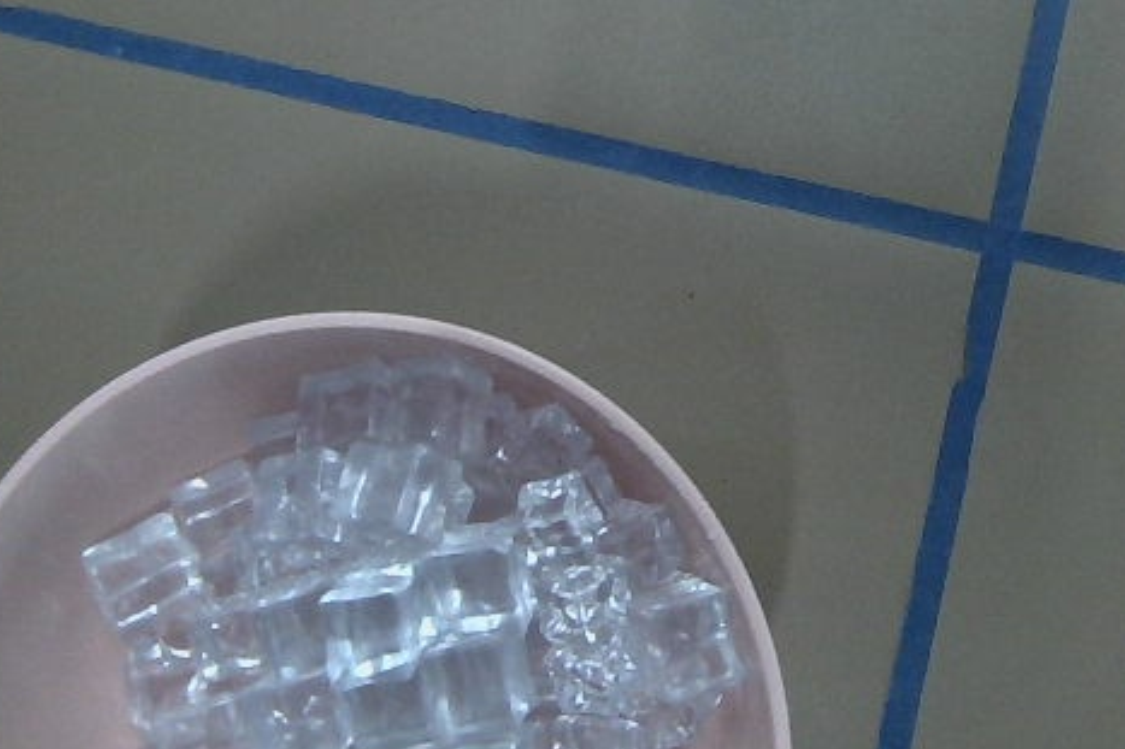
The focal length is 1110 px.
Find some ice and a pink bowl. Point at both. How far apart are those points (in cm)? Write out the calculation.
Ice: pixel (377, 624), depth ≈ 28.6 cm
Pink bowl: pixel (13, 711), depth ≈ 28.0 cm
Offset across the image ≈ 9.3 cm
Depth offset = 28.6 - 28.0 = 0.6 cm
Total distance = √(offset across the image² + depth offset²) = √(9.3² + 0.6²) = 9.3 cm
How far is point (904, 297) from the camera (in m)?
0.348
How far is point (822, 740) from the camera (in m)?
0.338
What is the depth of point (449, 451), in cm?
29.0
